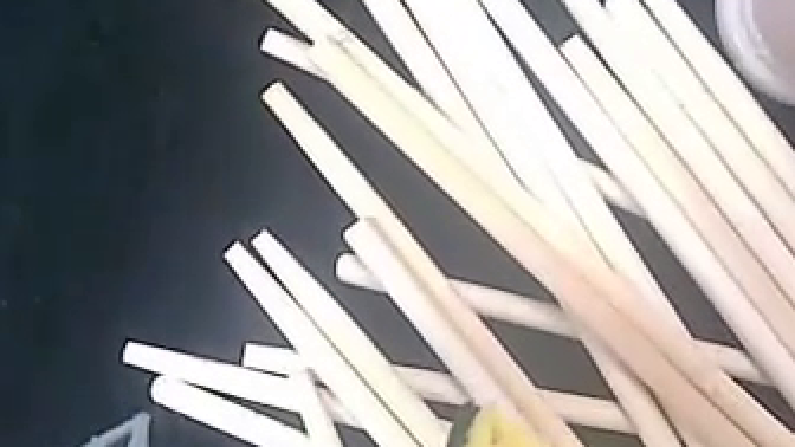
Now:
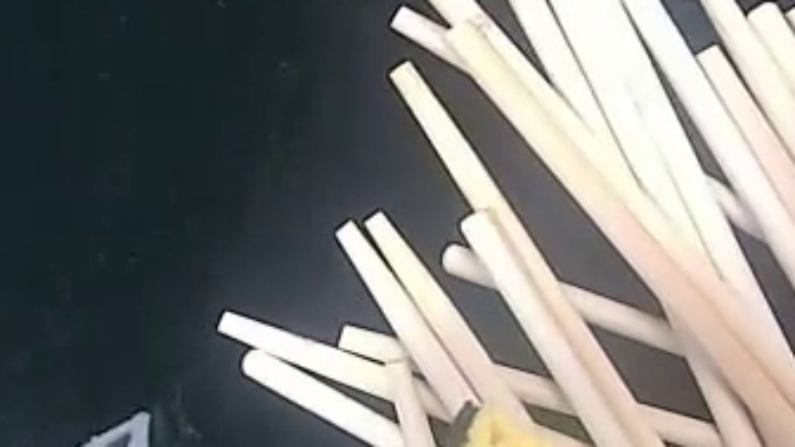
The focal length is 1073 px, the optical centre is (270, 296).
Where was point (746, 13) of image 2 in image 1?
[602, 0]
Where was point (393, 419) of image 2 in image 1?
[302, 430]
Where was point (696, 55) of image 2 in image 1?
[558, 47]
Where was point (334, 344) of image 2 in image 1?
[238, 362]
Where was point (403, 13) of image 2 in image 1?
[270, 34]
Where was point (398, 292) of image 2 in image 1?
[291, 305]
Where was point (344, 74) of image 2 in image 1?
[216, 99]
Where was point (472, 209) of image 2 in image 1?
[356, 218]
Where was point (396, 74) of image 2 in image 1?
[267, 94]
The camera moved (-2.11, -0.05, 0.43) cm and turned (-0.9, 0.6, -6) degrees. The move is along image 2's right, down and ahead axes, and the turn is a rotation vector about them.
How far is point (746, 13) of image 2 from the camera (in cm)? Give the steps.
Match in image 1: (602, 0)
Lens distortion: small
Corrected for the turn = (602, 0) rotated by (0.9, -0.6, 6) degrees = (621, 19)
Disparity in x = 621 - 746 = -125 px
Pixels from centre = 621 - 270 = 351 px
Depth = (focal length · move right - pixels from centre · move ahead) / disparity = (1073 · (-2.11) - 351 · 0.43) / (-125) = (-2264.03 - 150.93) / (-125) = -2414.96 / (-125) = 19.3 cm
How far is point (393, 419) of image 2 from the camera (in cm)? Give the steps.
Match in image 1: (302, 430)
Lens distortion: small
Corrected for the turn = (302, 430) rotated by (0.9, -0.6, 6) degrees = (277, 415)
Disparity in x = 277 - 393 = -116 px
Pixels from centre = 277 - 270 = 7 px
Depth = (focal length · move right - pixels from centre · move ahead) / disparity = (1073 · (-2.11) - 7 · 0.43) / (-116) = (-2264.03 - 3.01) / (-116) = -2267.04 / (-116) = 19.5 cm
